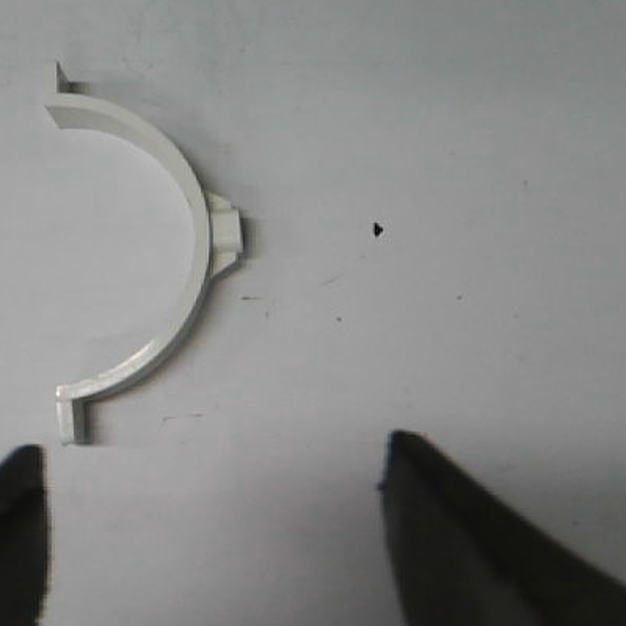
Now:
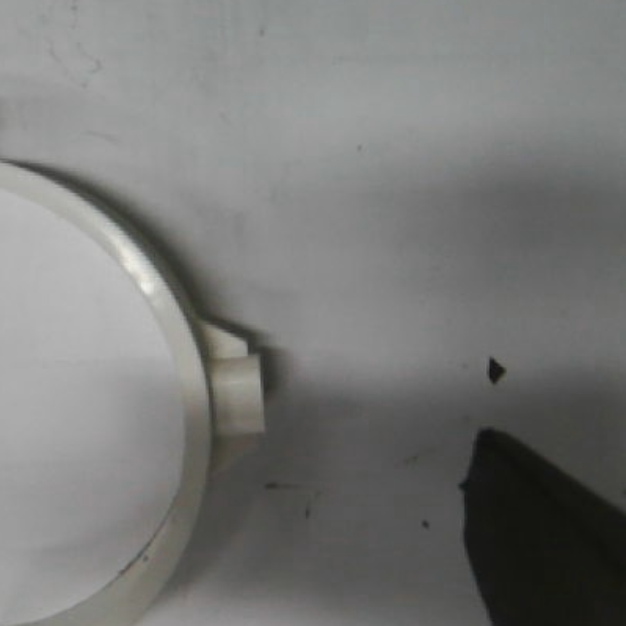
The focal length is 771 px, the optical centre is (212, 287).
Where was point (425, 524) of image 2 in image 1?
[339, 319]
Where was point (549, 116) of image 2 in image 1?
[401, 93]
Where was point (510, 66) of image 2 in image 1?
[378, 68]
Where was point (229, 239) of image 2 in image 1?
[222, 157]
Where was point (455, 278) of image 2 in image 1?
[352, 178]
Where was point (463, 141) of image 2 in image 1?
[354, 106]
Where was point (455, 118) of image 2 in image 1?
[349, 94]
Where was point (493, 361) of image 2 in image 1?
[376, 224]
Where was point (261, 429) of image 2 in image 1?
[239, 248]
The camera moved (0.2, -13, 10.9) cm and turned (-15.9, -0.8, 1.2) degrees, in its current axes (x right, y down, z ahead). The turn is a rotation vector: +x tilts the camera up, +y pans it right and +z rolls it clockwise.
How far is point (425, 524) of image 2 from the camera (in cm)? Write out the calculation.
Match in image 1: (339, 319)
Lens distortion: small
Without the rotation = (339, 319) rotated by (15.9, 0.8, -1.2) degrees = (352, 98)
Disparity in y = 98 - 524 = -426 px
Pixels from centre = 98 - 287 = -189 px
Depth = (focal length * move down - pixels from centre * move ahead) / disparity = (771 * (-13) - (-189) * 10.9) / (-426) = (-10023 - (-2060.1)) / (-426) = -7962.9 / (-426) = 18.7 cm
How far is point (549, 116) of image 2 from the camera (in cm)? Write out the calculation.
Match in image 1: (401, 93)
Lens distortion: small
Without the rotation = (401, 93) rotated by (15.9, 0.8, -1.2) degrees = (429, -165)
Disparity in y = -165 - 116 = -281 px
Pixels from centre = -165 - 287 = -452 px
Depth = (focal length * move down - pixels from centre * move ahead) / disparity = (771 * (-13) - (-452) * 10.9) / (-281) = (-10023 - (-4926.8)) / (-281) = -5096.2 / (-281) = 18.1 cm
